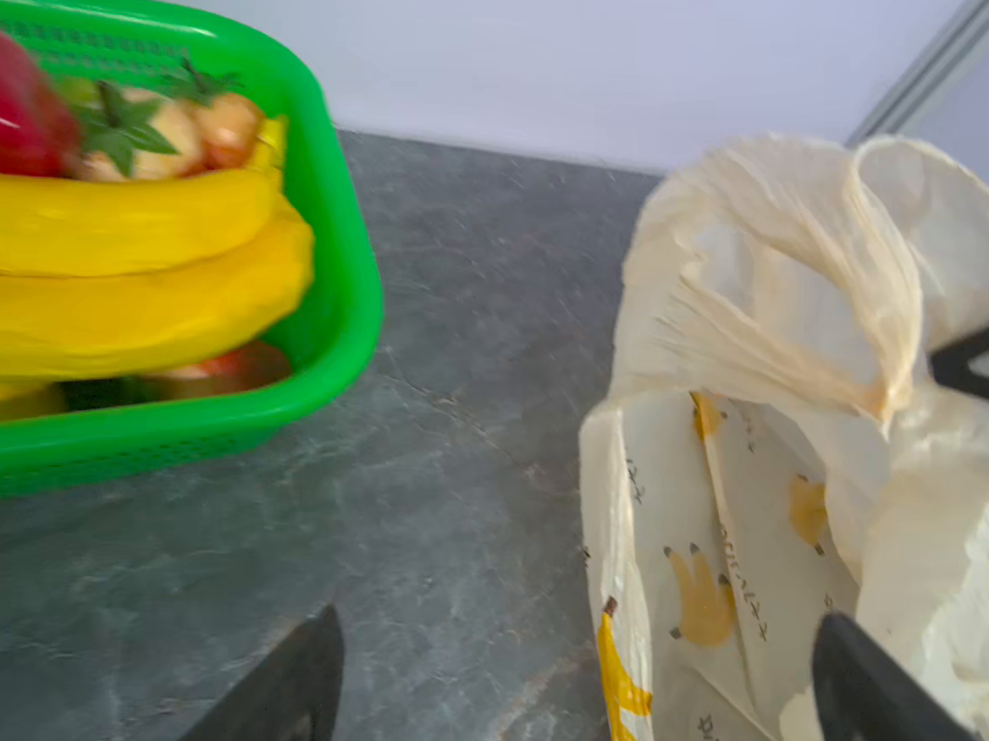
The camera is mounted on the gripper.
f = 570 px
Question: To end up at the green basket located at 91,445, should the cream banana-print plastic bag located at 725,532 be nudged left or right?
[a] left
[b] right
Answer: [a] left

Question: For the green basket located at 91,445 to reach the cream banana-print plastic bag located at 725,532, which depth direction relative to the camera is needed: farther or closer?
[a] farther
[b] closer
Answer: [a] farther

